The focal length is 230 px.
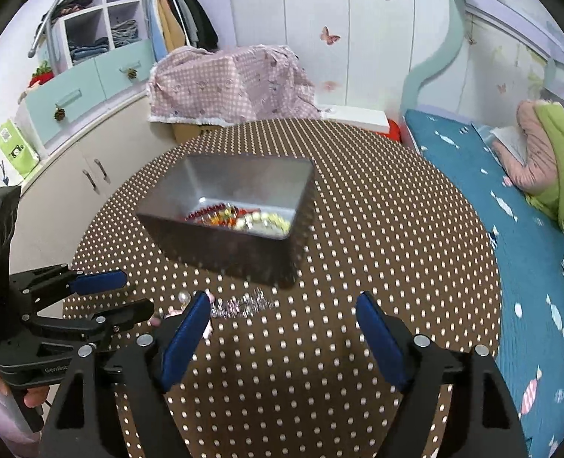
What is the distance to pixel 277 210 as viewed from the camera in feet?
0.83

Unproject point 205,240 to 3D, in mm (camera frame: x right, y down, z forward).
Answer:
(-58, 9, 168)

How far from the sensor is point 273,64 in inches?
38.24

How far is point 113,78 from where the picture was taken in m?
0.67

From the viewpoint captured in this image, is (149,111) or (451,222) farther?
(149,111)

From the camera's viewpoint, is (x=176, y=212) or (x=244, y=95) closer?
(x=176, y=212)

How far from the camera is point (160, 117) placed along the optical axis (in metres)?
0.92

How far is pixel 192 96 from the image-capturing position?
2.836 feet

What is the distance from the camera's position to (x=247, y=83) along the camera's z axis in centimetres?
82.0

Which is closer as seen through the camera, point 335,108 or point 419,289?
point 419,289

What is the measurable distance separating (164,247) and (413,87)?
158.2 cm

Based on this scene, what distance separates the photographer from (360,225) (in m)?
0.23

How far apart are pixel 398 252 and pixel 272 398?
17.1cm

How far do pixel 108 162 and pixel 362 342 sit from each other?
1.06 meters

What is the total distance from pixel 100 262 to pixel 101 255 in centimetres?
1.2

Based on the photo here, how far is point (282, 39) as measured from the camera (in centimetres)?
111.4

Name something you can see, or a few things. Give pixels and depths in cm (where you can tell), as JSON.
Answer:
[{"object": "rectangular silver metal tin", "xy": [227, 219], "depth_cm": 24.2}, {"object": "teal blanket", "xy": [526, 230]}]

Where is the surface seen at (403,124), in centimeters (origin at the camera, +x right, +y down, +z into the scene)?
(75.6, -65.9, 119.8)
